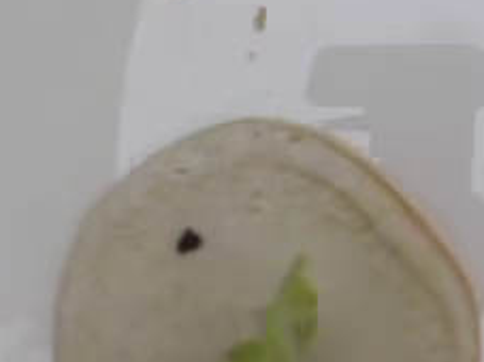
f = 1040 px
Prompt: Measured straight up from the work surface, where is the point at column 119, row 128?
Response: 0 centimetres

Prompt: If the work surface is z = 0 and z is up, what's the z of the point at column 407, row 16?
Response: 0 centimetres

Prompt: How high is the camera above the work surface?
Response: 22 centimetres

